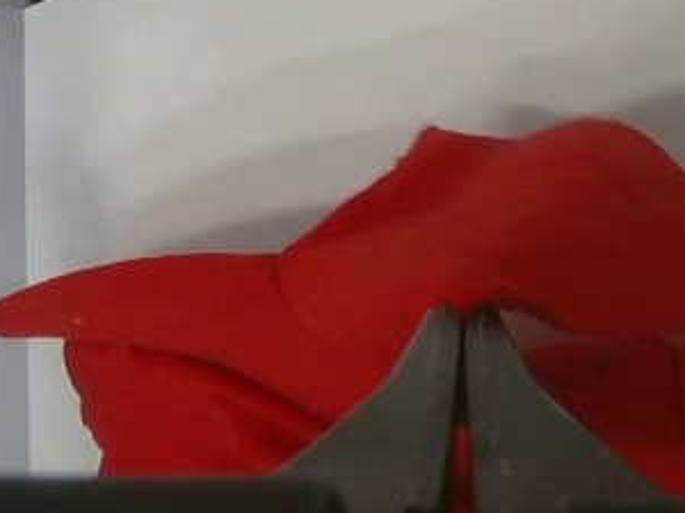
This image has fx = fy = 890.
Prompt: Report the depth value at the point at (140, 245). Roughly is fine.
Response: About 0.61 metres

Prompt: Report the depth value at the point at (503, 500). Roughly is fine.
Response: About 0.07 metres

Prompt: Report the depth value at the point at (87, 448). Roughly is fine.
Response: About 0.71 metres

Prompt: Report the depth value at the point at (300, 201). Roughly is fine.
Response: About 0.44 metres

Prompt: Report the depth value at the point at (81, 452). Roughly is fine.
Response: About 0.73 metres

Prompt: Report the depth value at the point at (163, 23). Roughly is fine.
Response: About 0.57 metres

